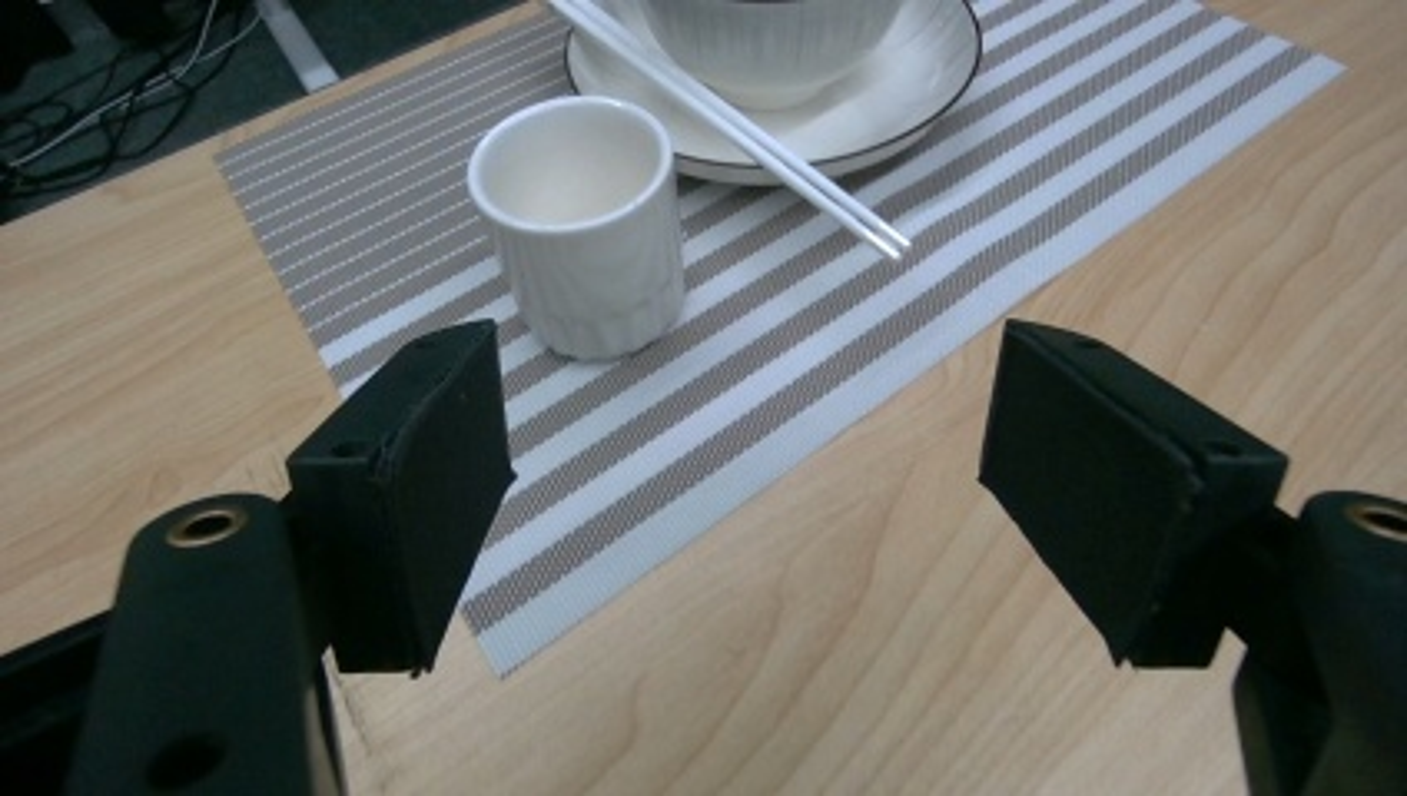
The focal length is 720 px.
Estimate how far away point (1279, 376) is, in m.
0.24
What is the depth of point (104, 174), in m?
1.41
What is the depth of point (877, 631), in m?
0.21
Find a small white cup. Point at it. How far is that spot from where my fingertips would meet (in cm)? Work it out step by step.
Where the fingertips would meet: pixel (735, 367), depth ≈ 10.8 cm
Small white cup: pixel (572, 194), depth ≈ 25.7 cm
Ahead = object depth - fingertip depth = 25.7 - 10.8 = 14.9 cm
Right of the fingertips ≈ -5.2 cm
Down from the fingertips ≈ -6.8 cm
Total distance = √(ahead² + right² + down²) = √(14.9² + (-5.2)² + (-6.8)²) = 17.2 cm
